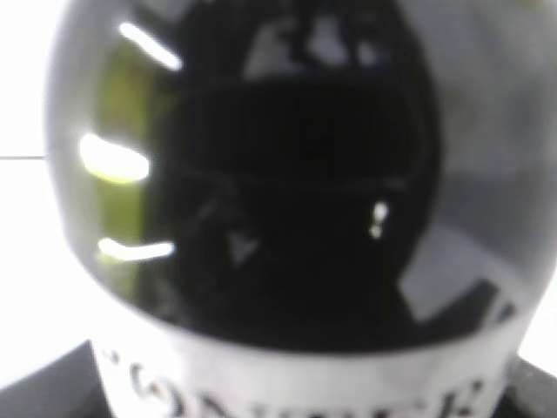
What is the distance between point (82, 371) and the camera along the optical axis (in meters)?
0.075
